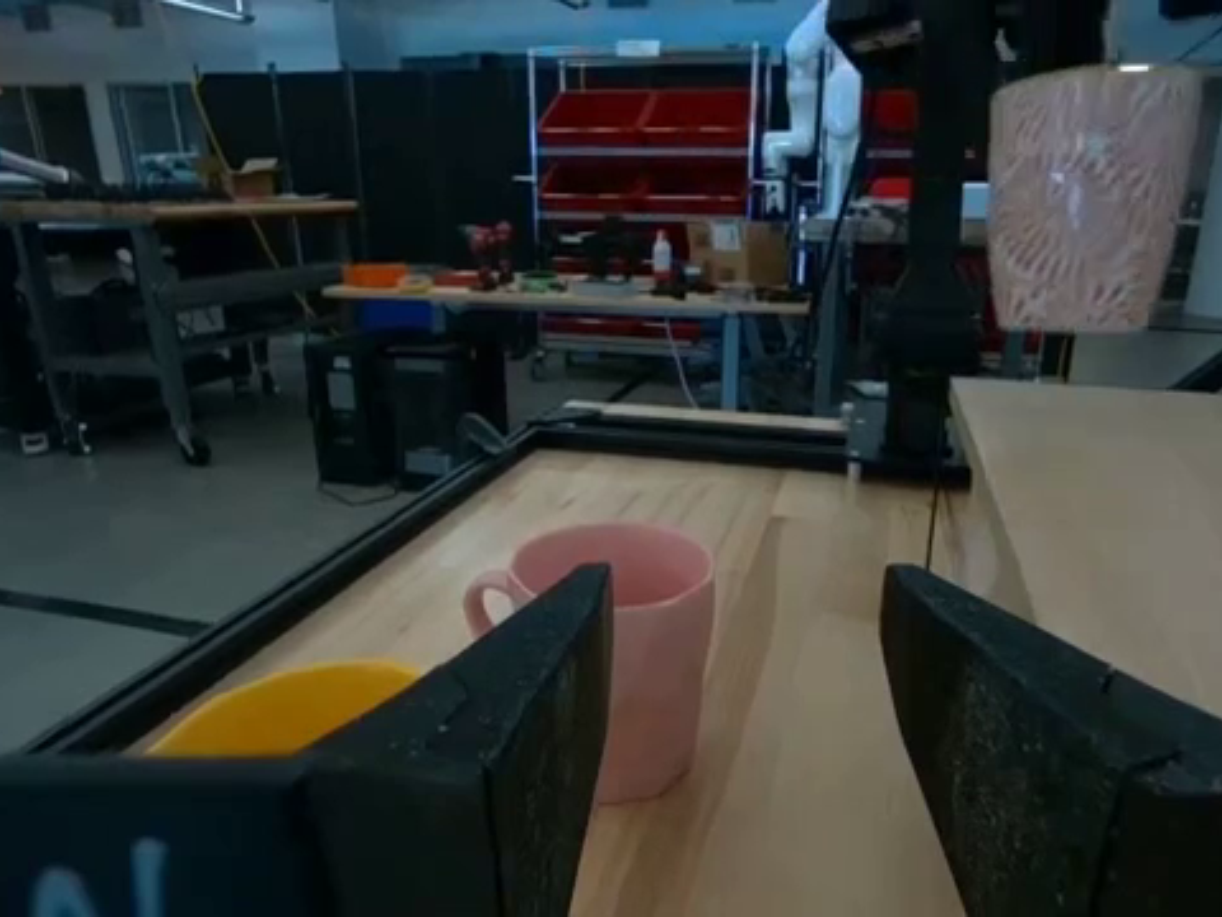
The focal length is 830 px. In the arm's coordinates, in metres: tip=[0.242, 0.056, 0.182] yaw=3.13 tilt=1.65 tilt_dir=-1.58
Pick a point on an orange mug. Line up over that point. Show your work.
Orange mug: pixel (283, 709)
Where the gripper would land: below the image
Error right in the image ≈ -0.138 m
Error up in the image ≈ 0.133 m
Image right, in the arm's axes = (cos(yaw), sin(yaw)) = (cos(3.13), sin(3.13)) = (-1.000, 0.012)
Image up, in the arm's axes = (-sin(yaw), cos(yaw)) = (-0.012, -1.000)
Move = error right × image right + error up × image up = -0.138 × (-1.000, 0.012) + 0.133 × (-0.012, -1.000) = (0.136, -0.135) m
Goal = tip + move = (0.242, 0.056) + (0.136, -0.135) = (0.378, -0.079) m
Length of the move = √(0.136² + (-0.135)²) = 0.192 m
Lined up to begin with (within 0.02 m)? 0.192 ≥ 0.02, so no
